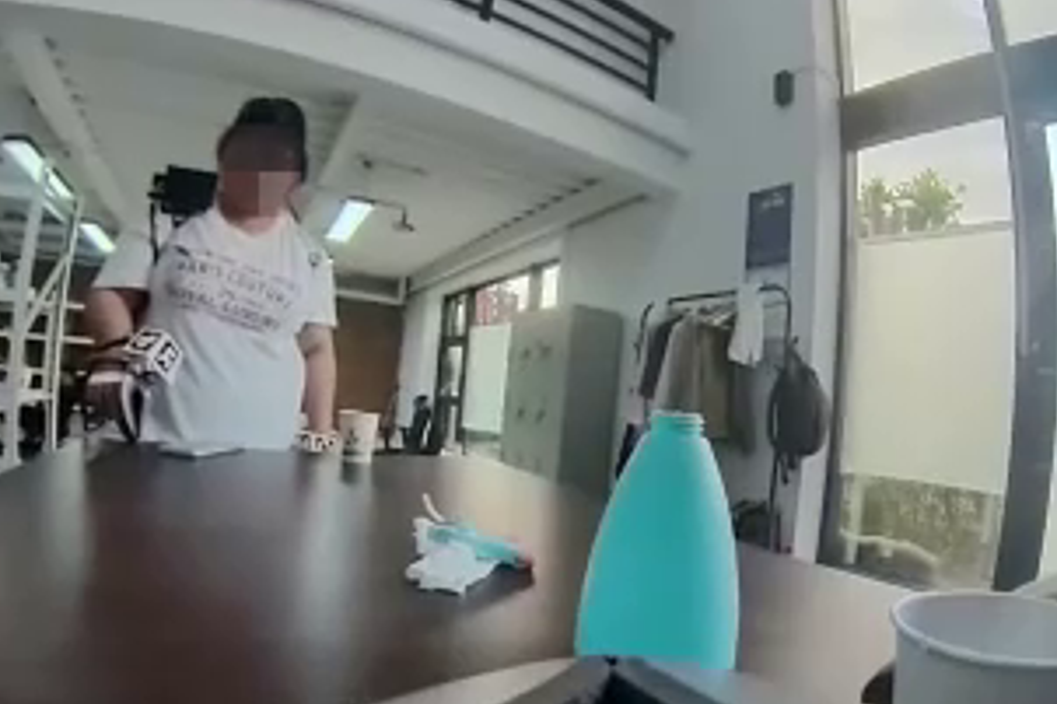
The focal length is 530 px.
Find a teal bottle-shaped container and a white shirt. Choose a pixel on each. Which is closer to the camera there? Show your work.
Teal bottle-shaped container: pixel (663, 565), depth ~ 23.0 cm
White shirt: pixel (232, 299), depth ~ 100.5 cm
Comparison: 23.0 < 100.5
Closer: teal bottle-shaped container
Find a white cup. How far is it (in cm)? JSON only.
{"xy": [981, 660], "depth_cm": 10.4}
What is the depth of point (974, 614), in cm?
16.1
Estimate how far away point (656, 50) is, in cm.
335.0
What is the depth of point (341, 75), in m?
2.168
